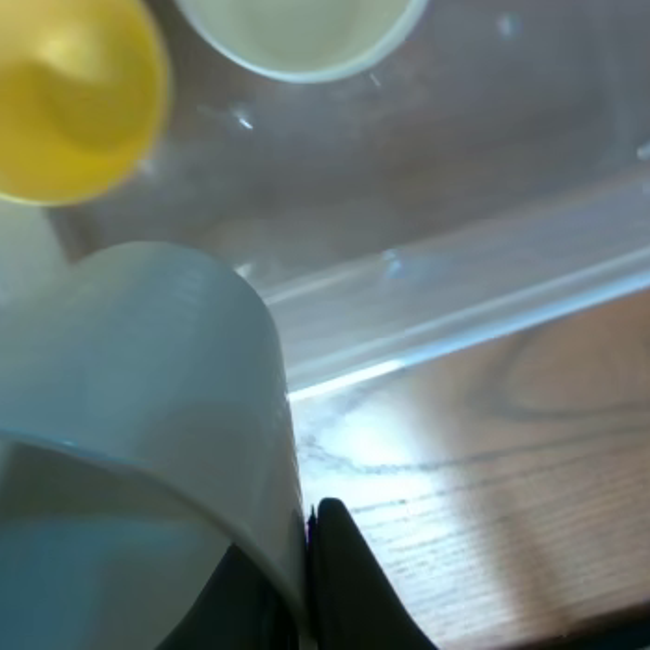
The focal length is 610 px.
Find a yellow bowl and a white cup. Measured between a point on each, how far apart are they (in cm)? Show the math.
Yellow bowl: at (23, 62), depth ~ 22.0 cm
White cup: at (305, 30), depth ~ 25.2 cm
Gap in the image plane ~ 10.8 cm
Depth gap = 25.2 - 22.0 = 3.2 cm
Distance = sqrt(gap in the image plane**2 + depth gap**2) = sqrt(10.8**2 + 3.2**2) = 11.3 cm
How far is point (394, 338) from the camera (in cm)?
29.1
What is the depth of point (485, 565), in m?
0.33
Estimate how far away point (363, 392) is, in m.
0.30
